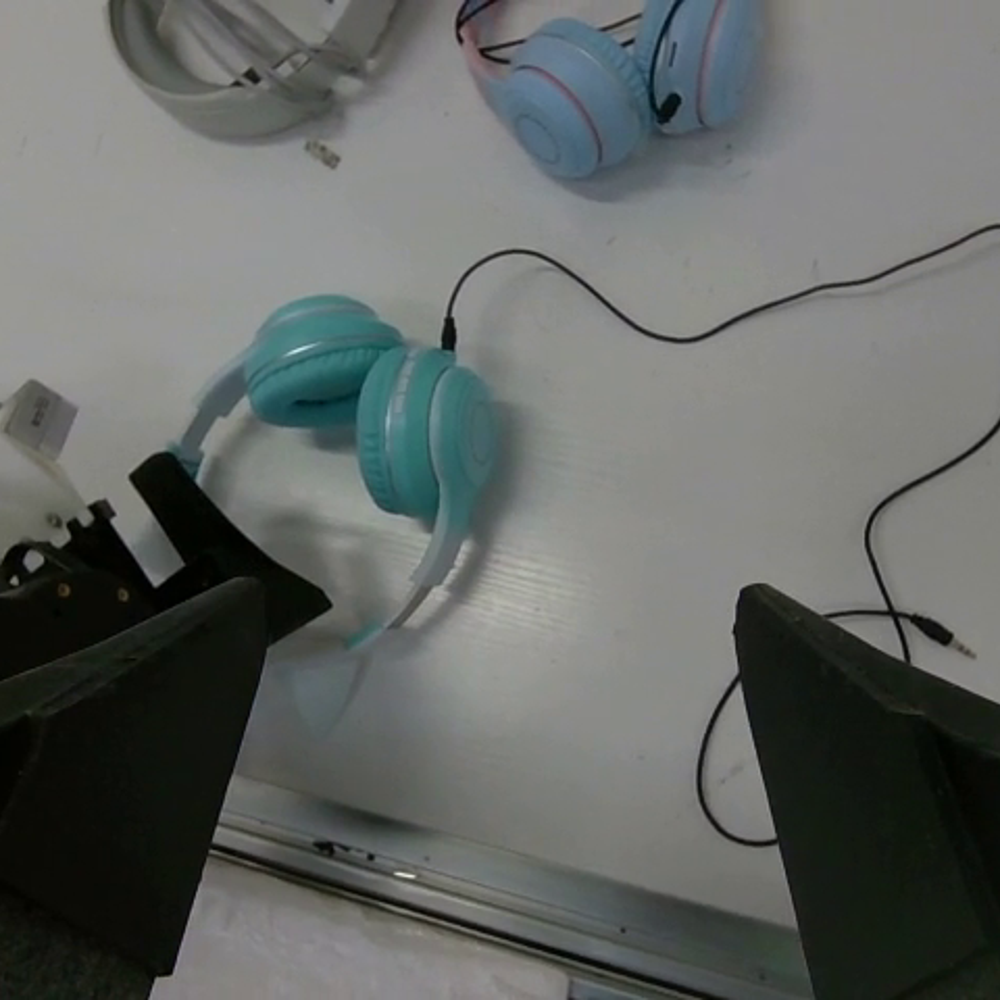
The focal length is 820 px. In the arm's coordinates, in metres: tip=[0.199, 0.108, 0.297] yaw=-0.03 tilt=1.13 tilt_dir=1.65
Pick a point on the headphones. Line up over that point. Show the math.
Headphones: pixel (582, 103)
Going straight down, the gripper lands at: (637, 663)
Gap right in the picture ≈ -0.016 m
Gap up in the picture ≈ 0.285 m
Picture right, in the arm's axes = (cos(yaw), sin(yaw)) = (cos(-0.03), sin(-0.03)) = (1.000, -0.030)
Picture up, in the arm's axes = (-sin(yaw), cos(yaw)) = (0.030, 1.000)
Move = gap right × picture right + gap up × picture up = -0.016 × (1.000, -0.030) + 0.285 × (0.030, 1.000) = (-0.007, 0.285) m
New position = tip + move = (0.199, 0.108) + (-0.007, 0.285) = (0.192, 0.393) m
Distance to move = √((-0.007)² + 0.285²) = 0.285 m
Lined up already (within 0.02 m)? 0.285 ≥ 0.02, so no
